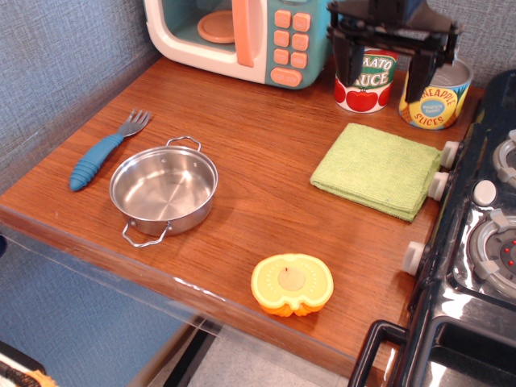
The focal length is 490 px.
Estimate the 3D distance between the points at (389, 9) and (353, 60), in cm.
6.2
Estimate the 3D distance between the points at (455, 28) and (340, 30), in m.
0.087
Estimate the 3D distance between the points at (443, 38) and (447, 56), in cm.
1.3
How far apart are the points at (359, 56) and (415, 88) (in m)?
0.061
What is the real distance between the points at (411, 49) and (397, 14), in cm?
3.2
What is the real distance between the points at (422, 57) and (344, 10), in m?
0.072
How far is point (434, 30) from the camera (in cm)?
34.2
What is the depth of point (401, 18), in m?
0.347
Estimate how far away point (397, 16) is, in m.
0.347
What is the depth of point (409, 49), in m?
0.367
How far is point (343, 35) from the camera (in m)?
0.383
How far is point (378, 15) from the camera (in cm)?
35.5
